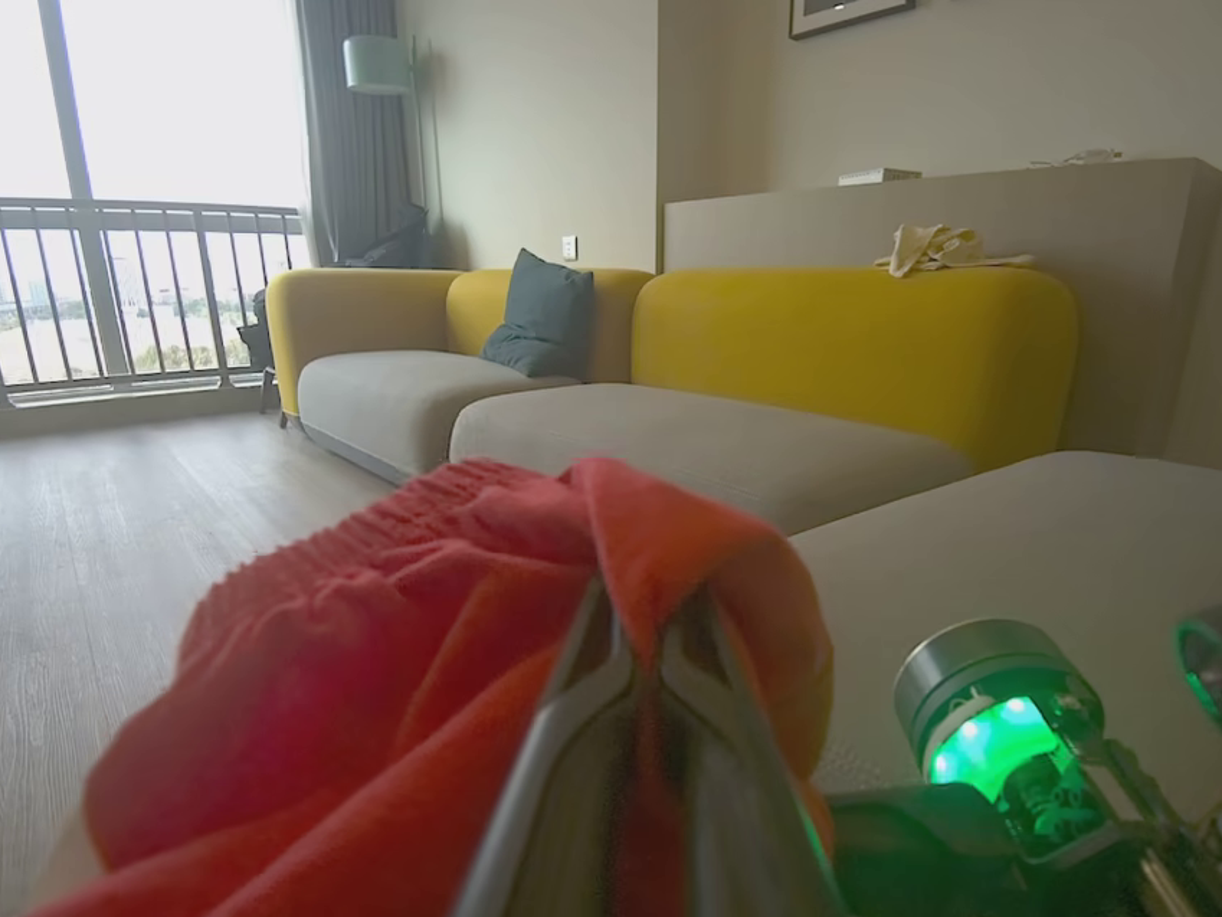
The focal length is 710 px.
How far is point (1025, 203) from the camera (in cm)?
145.4
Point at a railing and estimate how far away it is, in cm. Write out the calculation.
Position in the image: (10, 300)
Opposite edges: (29, 199), (29, 396)
Size in the image = 396 - 199 = 197 px
True size ≈ 75.7 cm
Depth = focal length * true size / size in the image = 710 * 75.7 / 197 = 272.8 cm
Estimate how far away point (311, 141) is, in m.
3.14
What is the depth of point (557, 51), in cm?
251.4
